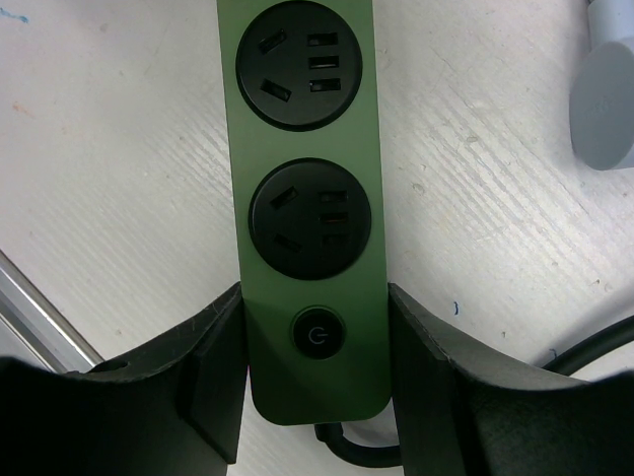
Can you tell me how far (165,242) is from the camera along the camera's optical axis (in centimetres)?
16.4

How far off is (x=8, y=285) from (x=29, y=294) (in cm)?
1.1

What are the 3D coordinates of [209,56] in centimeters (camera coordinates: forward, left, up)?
(15.3, 4.1, 6.9)

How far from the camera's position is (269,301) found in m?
0.123

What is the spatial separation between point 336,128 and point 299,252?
0.123ft

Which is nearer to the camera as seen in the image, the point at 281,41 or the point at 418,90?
the point at 281,41

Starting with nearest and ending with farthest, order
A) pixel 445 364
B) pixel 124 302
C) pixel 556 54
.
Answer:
pixel 445 364 < pixel 556 54 < pixel 124 302

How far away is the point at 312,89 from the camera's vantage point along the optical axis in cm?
11.3

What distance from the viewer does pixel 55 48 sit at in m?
0.164

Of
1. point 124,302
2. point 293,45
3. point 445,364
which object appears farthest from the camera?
point 124,302

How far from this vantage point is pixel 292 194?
0.116m

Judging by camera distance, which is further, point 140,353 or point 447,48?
point 447,48

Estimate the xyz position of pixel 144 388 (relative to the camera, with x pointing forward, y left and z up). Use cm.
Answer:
(5.8, 2.5, -2.2)

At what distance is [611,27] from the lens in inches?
4.48

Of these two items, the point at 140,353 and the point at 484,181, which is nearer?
the point at 140,353

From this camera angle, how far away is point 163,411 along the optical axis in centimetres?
6.5

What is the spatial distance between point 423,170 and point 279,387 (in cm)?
9.0

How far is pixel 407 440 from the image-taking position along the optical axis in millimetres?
110

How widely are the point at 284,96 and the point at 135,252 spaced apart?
97 mm

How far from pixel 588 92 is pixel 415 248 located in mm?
73

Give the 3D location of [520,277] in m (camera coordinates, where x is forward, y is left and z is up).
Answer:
(0.142, -0.073, -0.014)

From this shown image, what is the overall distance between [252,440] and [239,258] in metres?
0.091

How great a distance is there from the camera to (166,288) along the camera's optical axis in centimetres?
16.6
